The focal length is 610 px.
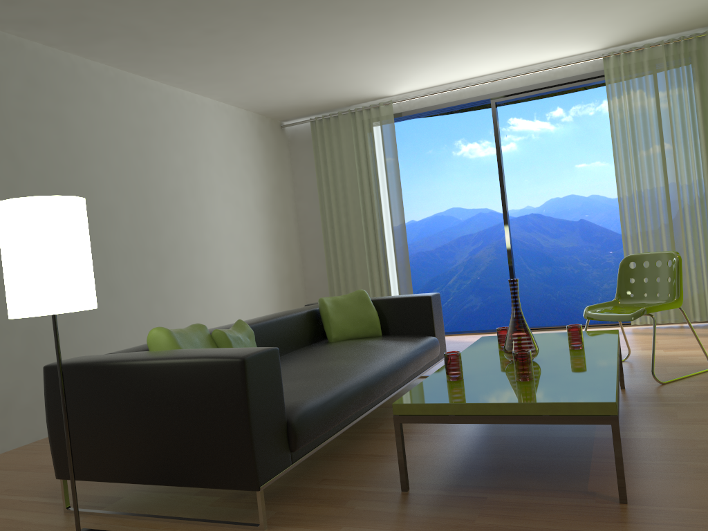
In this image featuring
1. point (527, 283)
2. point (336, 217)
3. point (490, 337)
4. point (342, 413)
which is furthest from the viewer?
point (527, 283)

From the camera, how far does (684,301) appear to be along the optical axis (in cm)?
560

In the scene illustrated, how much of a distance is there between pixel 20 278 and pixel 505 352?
82.0 inches

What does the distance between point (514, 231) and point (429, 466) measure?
401 inches

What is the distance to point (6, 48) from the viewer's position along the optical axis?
3971 mm

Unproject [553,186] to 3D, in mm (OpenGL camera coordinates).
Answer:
(3910, 1552, -12019)

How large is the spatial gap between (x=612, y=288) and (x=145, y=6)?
10.2 metres

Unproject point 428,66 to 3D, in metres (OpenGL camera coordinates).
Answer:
(0.69, 1.85, -5.70)

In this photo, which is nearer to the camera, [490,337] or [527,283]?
[490,337]

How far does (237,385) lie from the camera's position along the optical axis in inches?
85.3

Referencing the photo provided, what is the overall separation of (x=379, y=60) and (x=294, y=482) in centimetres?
389

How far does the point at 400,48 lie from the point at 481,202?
25.2 feet

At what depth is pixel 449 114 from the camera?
1251cm

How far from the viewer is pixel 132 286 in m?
4.77

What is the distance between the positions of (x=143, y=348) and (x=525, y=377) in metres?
1.70

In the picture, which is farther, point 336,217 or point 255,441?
point 336,217

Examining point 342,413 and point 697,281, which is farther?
point 697,281

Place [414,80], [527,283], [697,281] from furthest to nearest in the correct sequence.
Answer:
[527,283]
[414,80]
[697,281]

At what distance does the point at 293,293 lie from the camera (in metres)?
7.06

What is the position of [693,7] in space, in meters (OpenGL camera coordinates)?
(2.71, 2.06, -4.90)

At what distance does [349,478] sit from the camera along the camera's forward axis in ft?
8.53

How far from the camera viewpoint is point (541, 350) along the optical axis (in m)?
3.18

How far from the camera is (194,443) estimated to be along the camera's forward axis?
2247 millimetres
